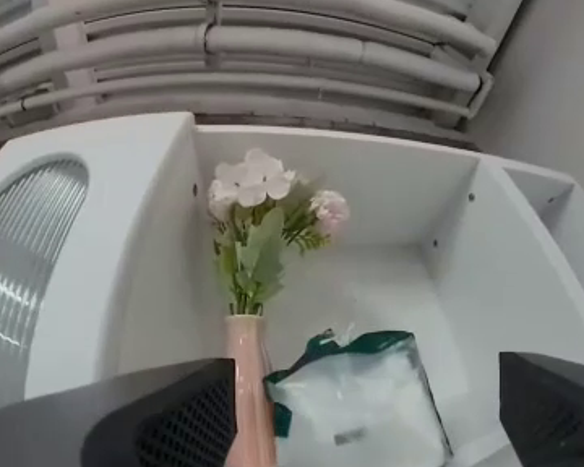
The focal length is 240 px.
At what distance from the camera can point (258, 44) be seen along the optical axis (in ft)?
2.271

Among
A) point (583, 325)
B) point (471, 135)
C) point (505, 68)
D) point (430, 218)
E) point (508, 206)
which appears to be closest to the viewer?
point (583, 325)

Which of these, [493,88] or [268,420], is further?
[493,88]

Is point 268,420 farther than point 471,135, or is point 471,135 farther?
point 471,135

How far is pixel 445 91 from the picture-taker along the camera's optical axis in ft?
2.579

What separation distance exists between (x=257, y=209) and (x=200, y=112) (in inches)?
36.08

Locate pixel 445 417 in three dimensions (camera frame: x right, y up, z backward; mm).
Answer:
(218, -299, -279)

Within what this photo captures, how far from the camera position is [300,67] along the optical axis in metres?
0.786

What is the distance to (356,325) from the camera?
1.273 ft

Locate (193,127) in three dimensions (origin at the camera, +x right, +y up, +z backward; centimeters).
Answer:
(-11.9, 12.1, -28.2)

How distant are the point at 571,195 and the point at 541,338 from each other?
377 millimetres

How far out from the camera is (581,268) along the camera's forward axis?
273 millimetres

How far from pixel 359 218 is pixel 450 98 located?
0.858 m

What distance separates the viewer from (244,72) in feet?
2.653

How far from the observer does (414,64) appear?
0.678 m

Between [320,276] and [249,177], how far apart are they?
25.6cm

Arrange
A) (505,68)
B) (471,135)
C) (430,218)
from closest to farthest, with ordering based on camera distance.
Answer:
1. (430,218)
2. (505,68)
3. (471,135)

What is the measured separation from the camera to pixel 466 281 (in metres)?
0.328

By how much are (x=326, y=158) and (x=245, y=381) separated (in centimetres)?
26.5

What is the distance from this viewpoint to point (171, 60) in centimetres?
76.9

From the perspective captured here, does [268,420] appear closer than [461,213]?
Yes

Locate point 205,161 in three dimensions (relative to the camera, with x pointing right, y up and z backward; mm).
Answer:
(-110, 88, -307)

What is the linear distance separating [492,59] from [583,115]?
596mm
